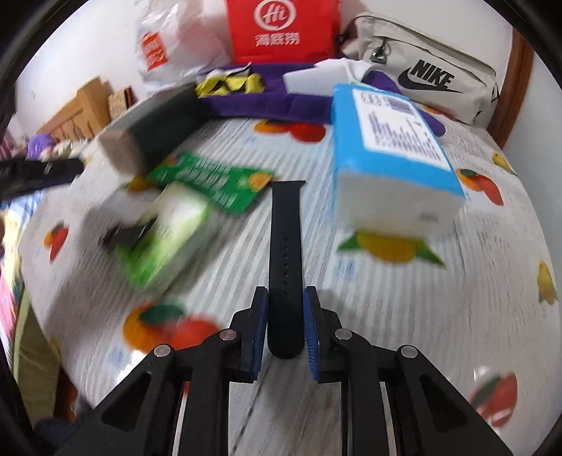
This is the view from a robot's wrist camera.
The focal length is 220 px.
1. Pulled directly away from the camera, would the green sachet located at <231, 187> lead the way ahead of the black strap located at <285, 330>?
yes
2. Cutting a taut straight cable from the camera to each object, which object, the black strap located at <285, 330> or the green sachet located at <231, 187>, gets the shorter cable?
the black strap
